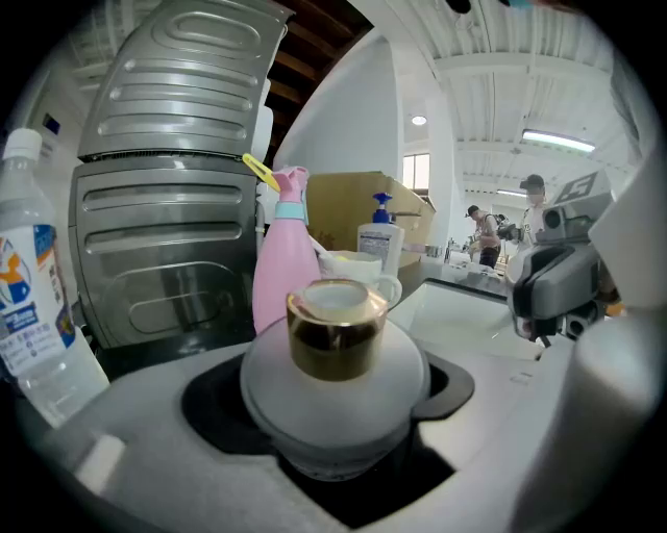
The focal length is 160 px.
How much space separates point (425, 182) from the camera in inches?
151.56

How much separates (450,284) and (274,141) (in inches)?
83.15

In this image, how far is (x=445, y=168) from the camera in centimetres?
125.2

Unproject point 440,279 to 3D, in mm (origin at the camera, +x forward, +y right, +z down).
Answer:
(474, 367, 51)

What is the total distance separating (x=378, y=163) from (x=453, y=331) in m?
1.04

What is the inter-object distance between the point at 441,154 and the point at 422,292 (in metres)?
1.70

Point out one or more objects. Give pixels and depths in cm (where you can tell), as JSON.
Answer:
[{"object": "gold cap", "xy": [336, 331]}, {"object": "pink spray bottle", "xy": [283, 259], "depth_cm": 14.6}, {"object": "little round bottle", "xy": [336, 390]}]

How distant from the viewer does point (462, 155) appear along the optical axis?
7.858ft

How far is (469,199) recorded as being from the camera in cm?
384.1

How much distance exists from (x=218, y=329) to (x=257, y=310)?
0.37m

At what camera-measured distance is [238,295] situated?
419 mm

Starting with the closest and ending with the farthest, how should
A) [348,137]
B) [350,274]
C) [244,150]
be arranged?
1. [350,274]
2. [244,150]
3. [348,137]

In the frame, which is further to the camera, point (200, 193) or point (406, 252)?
point (406, 252)

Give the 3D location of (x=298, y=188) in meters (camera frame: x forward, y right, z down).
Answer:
(0.154, -0.036, -0.080)

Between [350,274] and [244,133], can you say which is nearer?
[350,274]

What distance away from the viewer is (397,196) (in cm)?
39.2

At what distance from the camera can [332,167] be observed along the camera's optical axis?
1202 mm

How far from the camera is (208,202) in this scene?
12.54 inches
